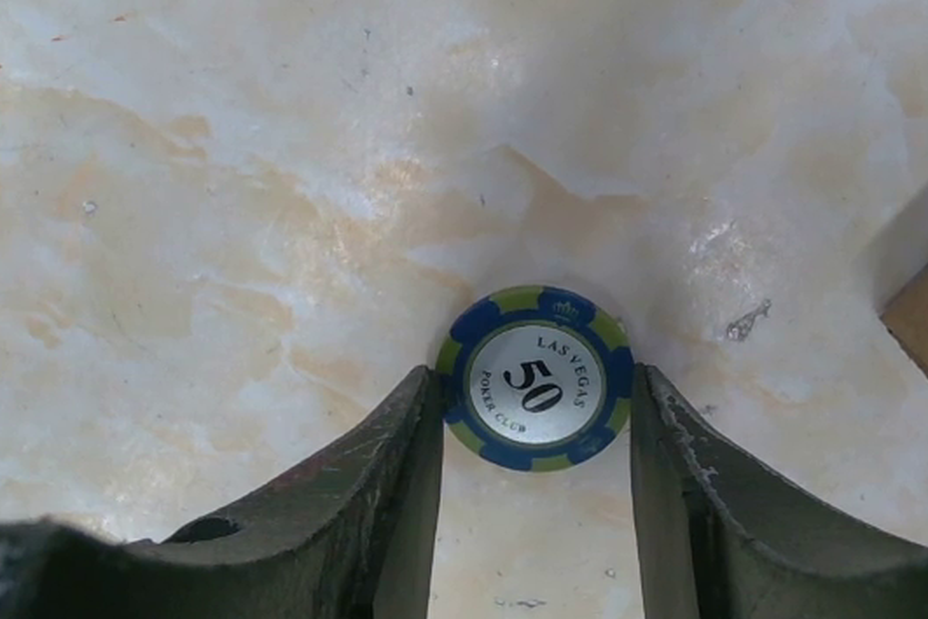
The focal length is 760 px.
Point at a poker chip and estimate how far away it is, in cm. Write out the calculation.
Pixel: (537, 355)
Edge pixels: (535, 285), (535, 471)
Size in the image = 471 - 285 = 186 px
Real size: about 3.8 cm
Distance = focal length * real size / size in the image = 760 * 3.8 / 186 = 15.5 cm
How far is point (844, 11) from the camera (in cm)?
12.9
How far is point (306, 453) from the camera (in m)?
0.157
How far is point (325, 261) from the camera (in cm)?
14.3
